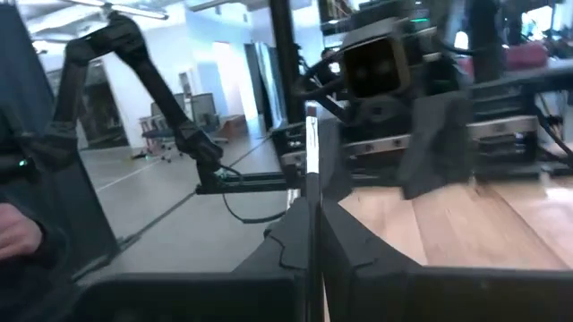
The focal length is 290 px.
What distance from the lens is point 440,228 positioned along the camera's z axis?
41.0cm

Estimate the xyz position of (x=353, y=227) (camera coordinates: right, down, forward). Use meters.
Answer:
(0.019, 0.018, 0.081)

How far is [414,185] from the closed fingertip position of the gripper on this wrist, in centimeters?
6.7

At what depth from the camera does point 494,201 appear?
452 mm

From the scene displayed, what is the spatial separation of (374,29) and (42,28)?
19.410 feet

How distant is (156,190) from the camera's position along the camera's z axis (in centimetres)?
340.9

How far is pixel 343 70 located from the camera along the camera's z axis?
0.704ft

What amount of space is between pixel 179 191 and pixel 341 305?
11.005 feet

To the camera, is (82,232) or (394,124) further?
(82,232)

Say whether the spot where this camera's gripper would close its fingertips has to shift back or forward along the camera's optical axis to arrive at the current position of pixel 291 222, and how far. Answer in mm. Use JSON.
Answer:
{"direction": "back", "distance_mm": 25}

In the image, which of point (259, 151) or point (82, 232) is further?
point (259, 151)

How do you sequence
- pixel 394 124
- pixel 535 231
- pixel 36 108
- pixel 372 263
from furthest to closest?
pixel 36 108, pixel 535 231, pixel 394 124, pixel 372 263

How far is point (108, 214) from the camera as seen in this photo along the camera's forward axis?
9.566 feet

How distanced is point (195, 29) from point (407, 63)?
5.283 metres

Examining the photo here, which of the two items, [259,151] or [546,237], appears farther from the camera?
[259,151]

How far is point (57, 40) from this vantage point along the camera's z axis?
444.1cm

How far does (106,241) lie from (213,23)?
401.4 cm

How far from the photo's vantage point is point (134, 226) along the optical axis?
2530mm

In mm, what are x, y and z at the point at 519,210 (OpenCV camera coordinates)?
(341, 69, 418)

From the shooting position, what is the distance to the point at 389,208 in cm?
48.6

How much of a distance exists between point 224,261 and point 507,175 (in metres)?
1.626

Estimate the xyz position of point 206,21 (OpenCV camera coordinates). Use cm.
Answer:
(-129.4, -235.1, 482.3)

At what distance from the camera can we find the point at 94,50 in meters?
0.644

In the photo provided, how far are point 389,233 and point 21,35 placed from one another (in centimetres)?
225.1

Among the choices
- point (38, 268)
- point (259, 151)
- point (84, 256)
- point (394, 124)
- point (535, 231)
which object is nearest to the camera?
point (394, 124)

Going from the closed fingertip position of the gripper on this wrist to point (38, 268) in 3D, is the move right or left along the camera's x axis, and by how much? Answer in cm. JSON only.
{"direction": "left", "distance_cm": 43.1}

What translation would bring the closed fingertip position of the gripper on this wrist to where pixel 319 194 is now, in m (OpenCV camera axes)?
(0.003, -0.007, 0.001)
